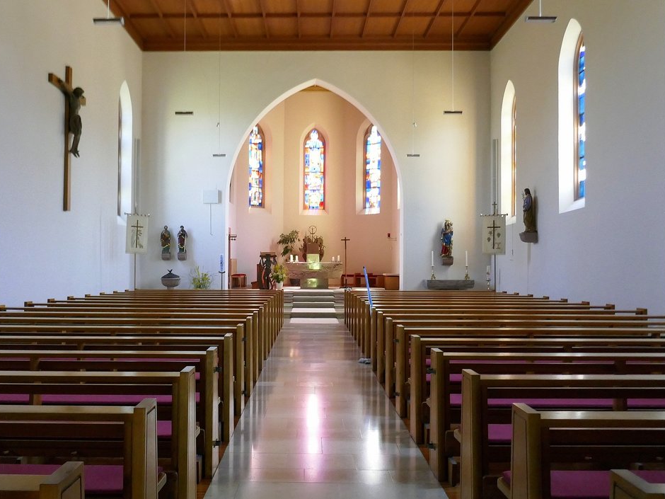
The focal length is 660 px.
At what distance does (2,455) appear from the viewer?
241 cm

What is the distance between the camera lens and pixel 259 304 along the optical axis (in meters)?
7.64

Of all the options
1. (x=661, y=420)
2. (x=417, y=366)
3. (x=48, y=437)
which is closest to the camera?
(x=661, y=420)

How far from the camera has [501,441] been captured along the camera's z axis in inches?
110

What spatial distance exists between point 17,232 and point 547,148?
27.8 ft

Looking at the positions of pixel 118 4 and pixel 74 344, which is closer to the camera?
pixel 74 344

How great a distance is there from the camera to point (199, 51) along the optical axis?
14983 millimetres

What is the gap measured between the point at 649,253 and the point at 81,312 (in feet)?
21.0

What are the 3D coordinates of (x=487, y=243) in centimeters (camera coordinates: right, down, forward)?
(318, -13, 1365)

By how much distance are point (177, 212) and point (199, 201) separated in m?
0.58

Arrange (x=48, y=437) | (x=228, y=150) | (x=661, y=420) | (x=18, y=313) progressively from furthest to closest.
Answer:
(x=228, y=150)
(x=18, y=313)
(x=48, y=437)
(x=661, y=420)

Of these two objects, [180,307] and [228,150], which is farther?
[228,150]

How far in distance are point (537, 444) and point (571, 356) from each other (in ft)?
5.14

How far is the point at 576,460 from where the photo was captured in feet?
8.00

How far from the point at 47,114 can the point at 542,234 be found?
330 inches

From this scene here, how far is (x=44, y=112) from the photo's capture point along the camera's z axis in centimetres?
954

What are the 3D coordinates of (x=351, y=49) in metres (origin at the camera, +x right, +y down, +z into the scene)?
(0.42, -4.55, 15.03)

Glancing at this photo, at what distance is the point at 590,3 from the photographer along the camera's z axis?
9.60 metres

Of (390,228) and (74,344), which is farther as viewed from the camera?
(390,228)

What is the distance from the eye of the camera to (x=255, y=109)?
15.0 meters

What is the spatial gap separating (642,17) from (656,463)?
23.2 ft

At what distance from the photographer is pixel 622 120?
8.61 meters

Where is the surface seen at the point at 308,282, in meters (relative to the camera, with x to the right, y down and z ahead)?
(-0.61, 0.85, 16.82)
